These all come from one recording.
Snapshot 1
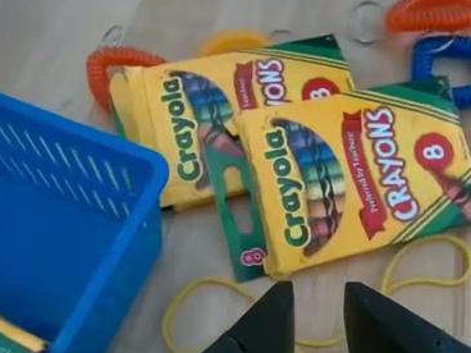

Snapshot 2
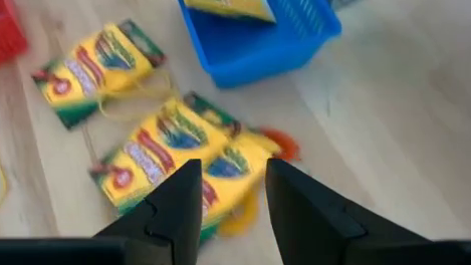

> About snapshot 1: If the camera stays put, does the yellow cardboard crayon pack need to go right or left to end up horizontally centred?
Left.
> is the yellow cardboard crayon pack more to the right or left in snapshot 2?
Left.
